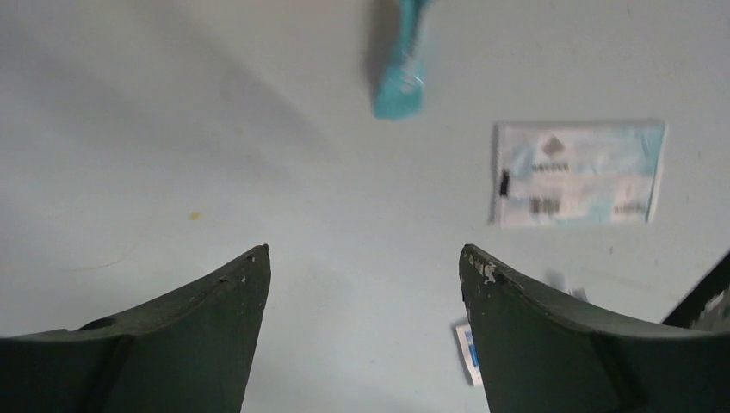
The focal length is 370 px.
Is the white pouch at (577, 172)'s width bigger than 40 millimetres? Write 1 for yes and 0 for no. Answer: 1
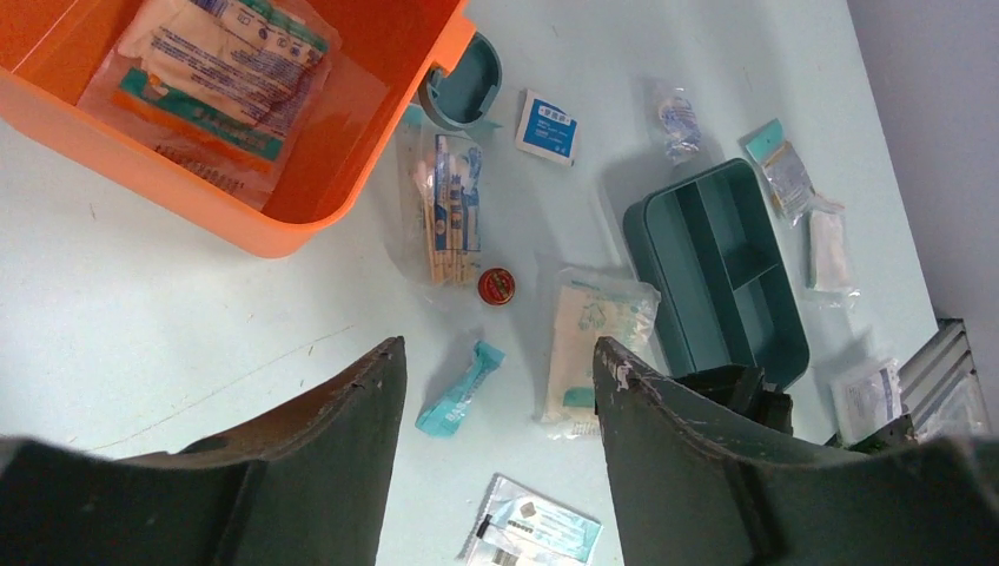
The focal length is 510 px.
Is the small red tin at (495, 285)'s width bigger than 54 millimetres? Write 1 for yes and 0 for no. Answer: 0
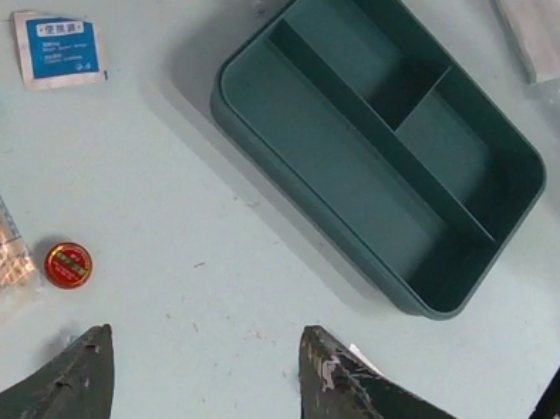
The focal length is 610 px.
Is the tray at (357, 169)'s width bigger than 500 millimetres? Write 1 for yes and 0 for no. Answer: 0
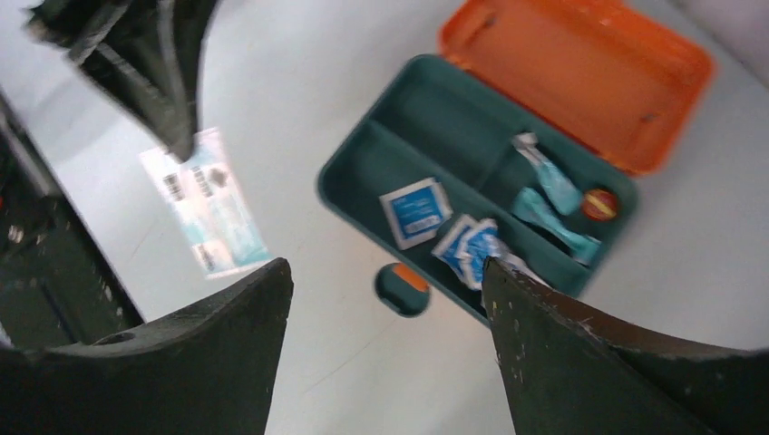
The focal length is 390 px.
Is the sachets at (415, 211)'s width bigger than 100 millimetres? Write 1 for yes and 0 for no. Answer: 0
